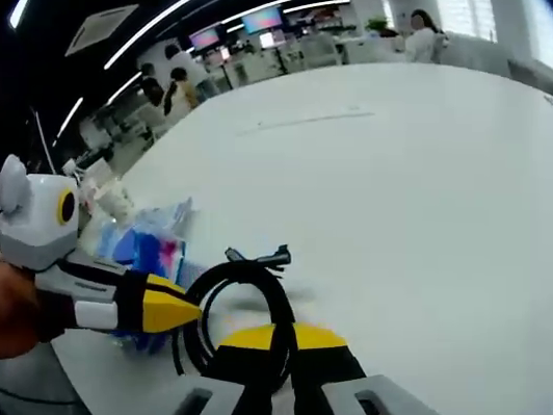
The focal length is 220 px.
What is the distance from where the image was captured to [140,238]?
0.215 m

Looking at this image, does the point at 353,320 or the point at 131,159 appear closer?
the point at 353,320

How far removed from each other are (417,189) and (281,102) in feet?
1.523

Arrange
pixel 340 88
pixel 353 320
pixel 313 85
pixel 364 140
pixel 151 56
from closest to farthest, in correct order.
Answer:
pixel 353 320 < pixel 364 140 < pixel 340 88 < pixel 313 85 < pixel 151 56

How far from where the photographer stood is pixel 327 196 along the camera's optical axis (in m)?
0.241

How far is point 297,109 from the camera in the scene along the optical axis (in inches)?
18.60

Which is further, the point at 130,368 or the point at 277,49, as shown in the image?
the point at 277,49

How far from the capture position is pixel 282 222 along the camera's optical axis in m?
0.235

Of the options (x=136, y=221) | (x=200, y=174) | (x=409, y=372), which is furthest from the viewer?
(x=200, y=174)

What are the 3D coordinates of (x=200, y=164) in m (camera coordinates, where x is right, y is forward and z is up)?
(-0.153, 0.417, 0.086)

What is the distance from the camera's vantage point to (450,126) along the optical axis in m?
0.268

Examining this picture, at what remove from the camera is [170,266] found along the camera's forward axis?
0.212m

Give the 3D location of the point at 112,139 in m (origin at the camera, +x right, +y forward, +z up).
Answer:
(-3.818, 3.920, 1.642)

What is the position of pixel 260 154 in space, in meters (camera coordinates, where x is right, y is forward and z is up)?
(-0.027, 0.360, 0.089)

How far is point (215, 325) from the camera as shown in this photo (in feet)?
0.555

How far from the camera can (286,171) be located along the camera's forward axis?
301 mm

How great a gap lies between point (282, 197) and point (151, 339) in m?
0.219

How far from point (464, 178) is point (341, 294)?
8.07 inches

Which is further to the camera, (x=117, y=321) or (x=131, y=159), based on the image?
(x=131, y=159)

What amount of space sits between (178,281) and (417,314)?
0.740 feet

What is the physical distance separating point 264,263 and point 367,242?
0.312ft

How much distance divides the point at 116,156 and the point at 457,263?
5.276 metres

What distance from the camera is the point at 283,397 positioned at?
0.111m
